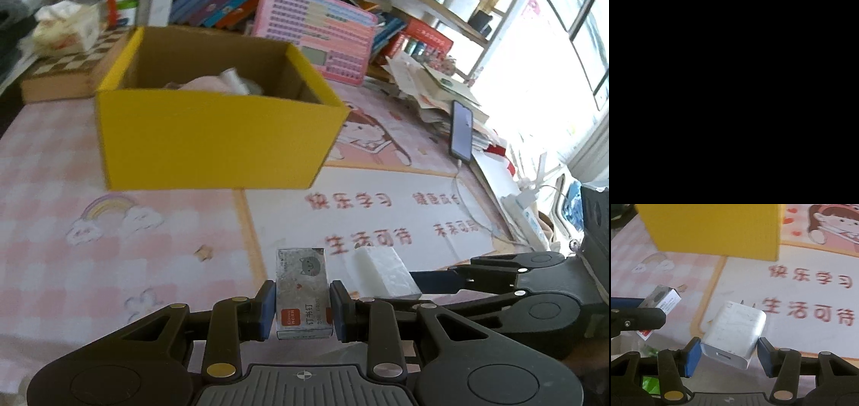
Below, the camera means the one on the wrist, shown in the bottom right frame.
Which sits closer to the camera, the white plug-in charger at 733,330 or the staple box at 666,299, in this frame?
When the white plug-in charger at 733,330 and the staple box at 666,299 are compared by distance to the camera, the closer is the white plug-in charger.
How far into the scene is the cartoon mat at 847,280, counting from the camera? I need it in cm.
The depth of the cartoon mat at 847,280 is 25.9 centimetres.
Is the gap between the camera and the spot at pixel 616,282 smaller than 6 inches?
No.
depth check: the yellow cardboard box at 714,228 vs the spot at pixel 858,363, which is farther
Given the yellow cardboard box at 714,228 and the spot at pixel 858,363, the farther one from the lens is the yellow cardboard box at 714,228.
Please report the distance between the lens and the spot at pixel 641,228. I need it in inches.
The spot at pixel 641,228 lies at roughly 17.0 inches from the camera.
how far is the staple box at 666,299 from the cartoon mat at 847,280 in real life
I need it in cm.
As the crow flies, the cartoon mat at 847,280 to the staple box at 666,299 is 26.4 centimetres.
